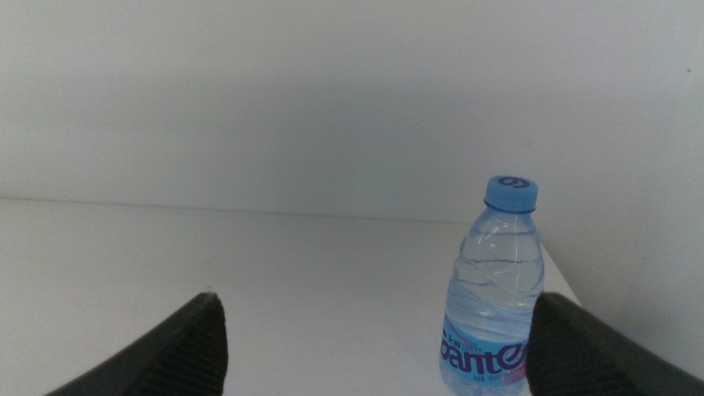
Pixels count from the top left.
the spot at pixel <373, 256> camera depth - 22.0in
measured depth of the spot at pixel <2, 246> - 21.1in
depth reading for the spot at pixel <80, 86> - 23.9in
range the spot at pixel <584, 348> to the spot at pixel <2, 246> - 24.1in
